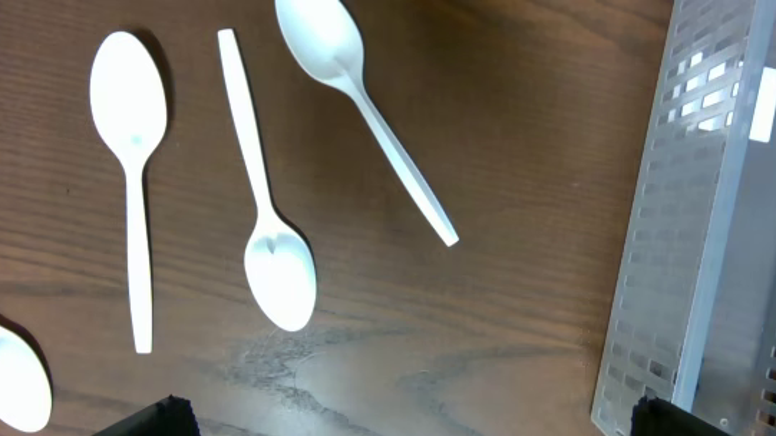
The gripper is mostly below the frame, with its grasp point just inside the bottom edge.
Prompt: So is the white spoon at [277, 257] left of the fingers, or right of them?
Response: Left

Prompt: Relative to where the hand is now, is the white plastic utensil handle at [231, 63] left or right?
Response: Left

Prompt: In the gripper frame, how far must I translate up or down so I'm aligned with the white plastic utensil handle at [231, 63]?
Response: Up 2.2 inches

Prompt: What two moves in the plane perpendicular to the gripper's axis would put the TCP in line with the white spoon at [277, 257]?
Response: Left 2.9 inches and down 1.6 inches

